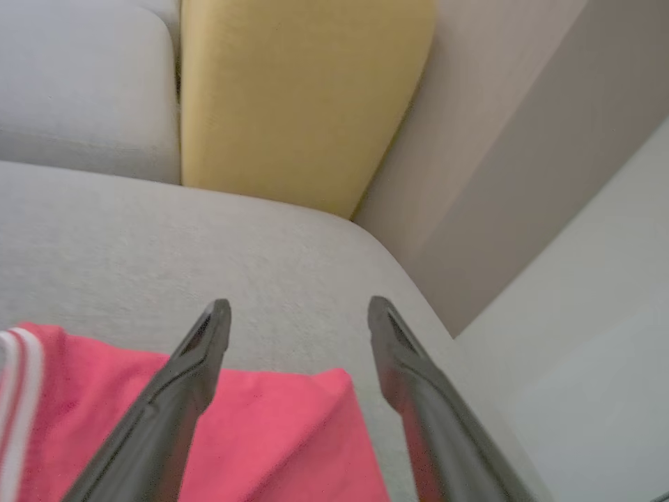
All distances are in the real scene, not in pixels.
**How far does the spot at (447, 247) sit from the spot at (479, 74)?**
23.7 cm.

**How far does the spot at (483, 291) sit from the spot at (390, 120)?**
32.5 cm.

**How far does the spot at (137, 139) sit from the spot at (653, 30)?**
68.0 cm.

